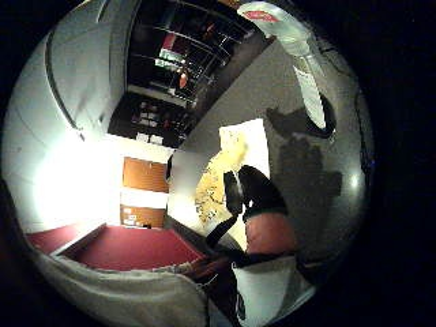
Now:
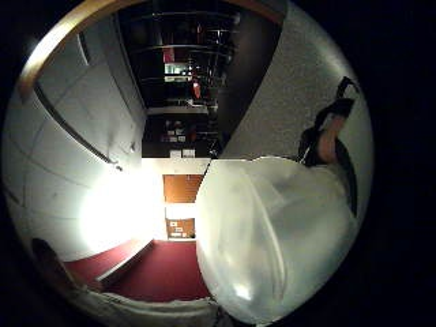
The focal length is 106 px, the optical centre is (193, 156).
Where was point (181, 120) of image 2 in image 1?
[157, 106]
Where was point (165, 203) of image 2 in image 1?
[122, 187]
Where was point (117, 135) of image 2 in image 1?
[90, 102]
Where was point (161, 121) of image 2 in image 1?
[137, 101]
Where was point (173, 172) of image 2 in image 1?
[136, 156]
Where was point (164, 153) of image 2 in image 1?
[131, 133]
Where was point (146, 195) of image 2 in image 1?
[103, 175]
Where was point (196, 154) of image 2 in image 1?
[163, 142]
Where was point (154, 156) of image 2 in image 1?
[120, 134]
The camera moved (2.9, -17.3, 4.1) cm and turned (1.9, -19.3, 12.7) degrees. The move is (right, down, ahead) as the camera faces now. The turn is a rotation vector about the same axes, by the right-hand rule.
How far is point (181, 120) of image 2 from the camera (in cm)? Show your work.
Same point in image 1: (157, 106)
Lens distortion: too large to triangulate
Estimated depth ≈ 414.4 cm
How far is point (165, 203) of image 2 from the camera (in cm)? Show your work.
Same point in image 1: (122, 187)
Lens distortion: too large to triangulate
Estimated depth ≈ 388.6 cm
